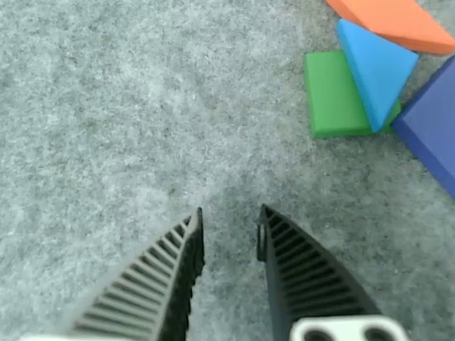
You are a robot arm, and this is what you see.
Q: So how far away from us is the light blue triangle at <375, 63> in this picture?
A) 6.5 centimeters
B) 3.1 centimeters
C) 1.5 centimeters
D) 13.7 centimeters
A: D)
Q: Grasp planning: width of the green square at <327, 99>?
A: 1.9 centimeters
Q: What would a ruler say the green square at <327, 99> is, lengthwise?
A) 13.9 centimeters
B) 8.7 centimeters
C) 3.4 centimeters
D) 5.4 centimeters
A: C)
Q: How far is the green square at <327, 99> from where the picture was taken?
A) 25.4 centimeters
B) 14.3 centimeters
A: B)
